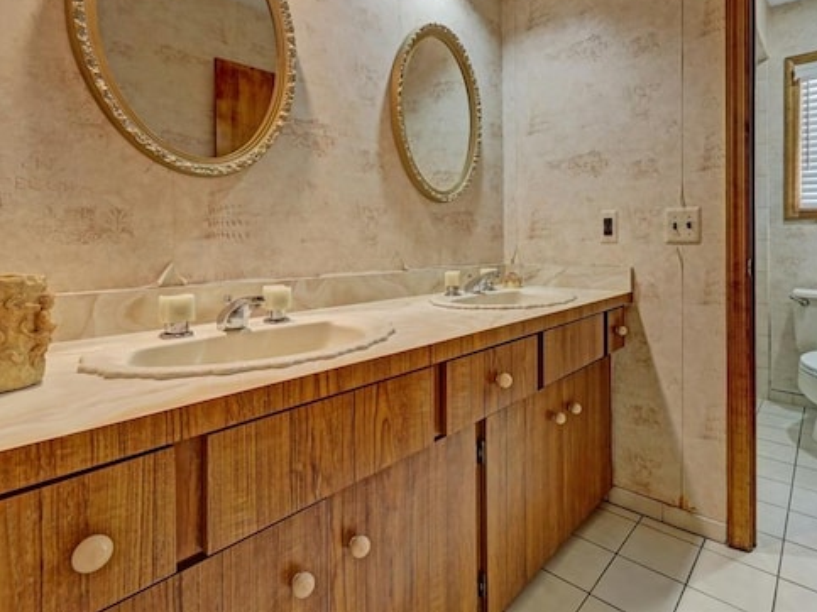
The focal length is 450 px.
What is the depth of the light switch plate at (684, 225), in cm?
158.1
